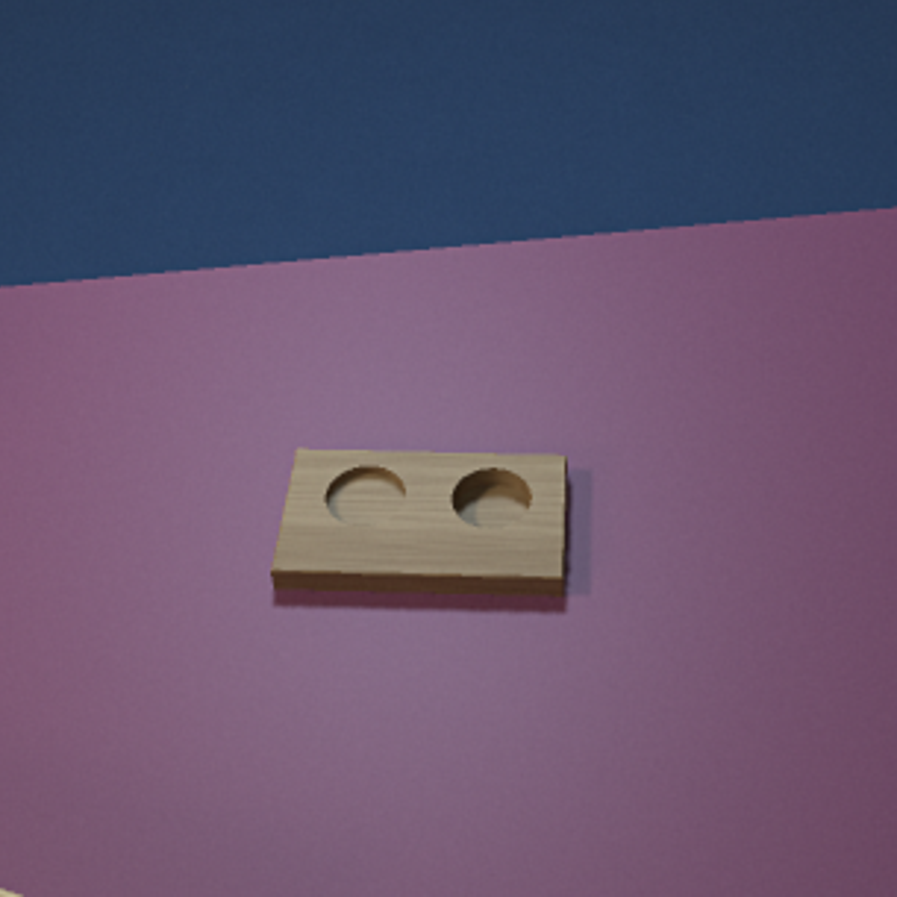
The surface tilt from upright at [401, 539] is 90 deg.
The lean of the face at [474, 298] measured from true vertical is 90 deg.
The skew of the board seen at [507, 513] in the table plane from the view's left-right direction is 5 deg.
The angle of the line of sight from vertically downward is 43 deg.
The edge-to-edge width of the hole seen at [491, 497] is 0.025 meters.
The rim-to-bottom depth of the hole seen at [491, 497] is 0.008 meters.
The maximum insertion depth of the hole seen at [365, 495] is 0.004 meters.
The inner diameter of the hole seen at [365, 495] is 0.025 meters.
